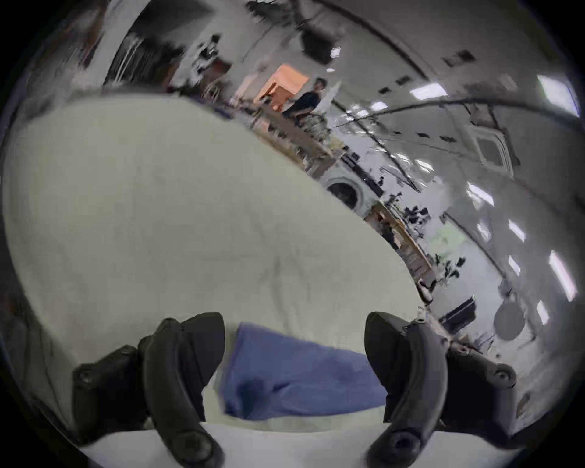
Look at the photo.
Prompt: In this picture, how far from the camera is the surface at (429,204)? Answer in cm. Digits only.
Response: 542.8

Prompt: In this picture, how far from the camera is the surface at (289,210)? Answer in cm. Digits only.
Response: 52.2

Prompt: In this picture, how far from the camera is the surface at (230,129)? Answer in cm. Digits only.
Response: 68.4

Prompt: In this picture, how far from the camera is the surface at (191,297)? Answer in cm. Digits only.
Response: 18.7

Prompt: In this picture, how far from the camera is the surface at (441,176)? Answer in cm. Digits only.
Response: 509.4

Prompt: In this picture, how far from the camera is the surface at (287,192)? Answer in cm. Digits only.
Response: 60.0

